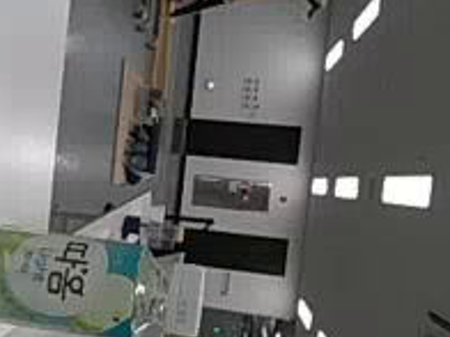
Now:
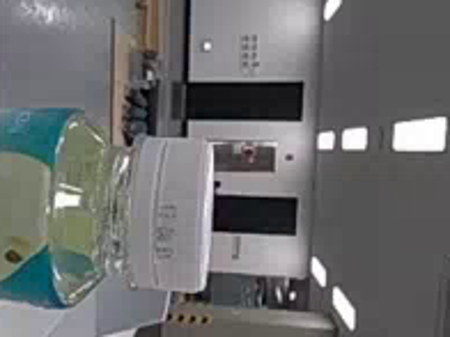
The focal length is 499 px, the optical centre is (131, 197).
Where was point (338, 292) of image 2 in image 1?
[322, 336]
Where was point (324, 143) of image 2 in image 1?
[318, 188]
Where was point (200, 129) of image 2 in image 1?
[198, 165]
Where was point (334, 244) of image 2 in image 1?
[320, 288]
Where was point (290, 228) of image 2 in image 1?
[279, 268]
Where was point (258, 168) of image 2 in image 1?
[252, 207]
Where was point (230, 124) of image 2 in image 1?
[228, 163]
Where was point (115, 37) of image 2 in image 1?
[124, 76]
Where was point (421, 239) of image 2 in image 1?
[403, 291]
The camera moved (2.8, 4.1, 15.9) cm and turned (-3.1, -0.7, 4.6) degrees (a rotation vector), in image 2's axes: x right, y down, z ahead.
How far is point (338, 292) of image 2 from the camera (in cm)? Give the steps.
In image 1: (322, 336)
Lens distortion: small
Without the rotation = (322, 336) rotated by (3.1, 0.7, -4.6) degrees = (336, 292)
Disparity in x = 336 - 338 = -2 px, too small to triangulate
Estimated depth ~ 774.0 cm
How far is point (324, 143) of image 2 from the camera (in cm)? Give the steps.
In image 1: (318, 188)
Lens distortion: small
Without the rotation = (318, 188) rotated by (3.1, 0.7, -4.6) degrees = (323, 146)
Disparity in y = 146 - 143 = 3 px, too small to triangulate
Estimated depth ~ 956.0 cm
